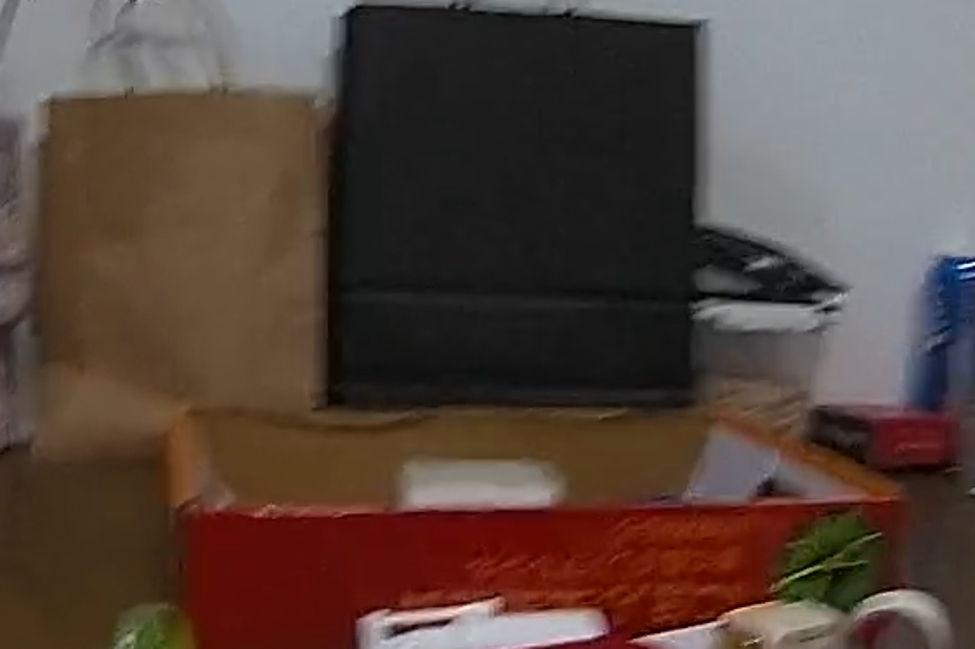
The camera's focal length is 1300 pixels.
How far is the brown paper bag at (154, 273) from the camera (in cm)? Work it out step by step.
Actual span: about 20.7 cm
Endpoints: (39, 272), (321, 275)
Apparent span = sqrt((321 - 39)^2 + (275 - 272)^2) = 282 px
Depth = focal length * actual span / apparent span = 1300 * 20.7 / 282 = 95.4 cm
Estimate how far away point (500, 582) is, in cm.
52.8
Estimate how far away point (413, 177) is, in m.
0.863
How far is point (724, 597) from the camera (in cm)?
54.1
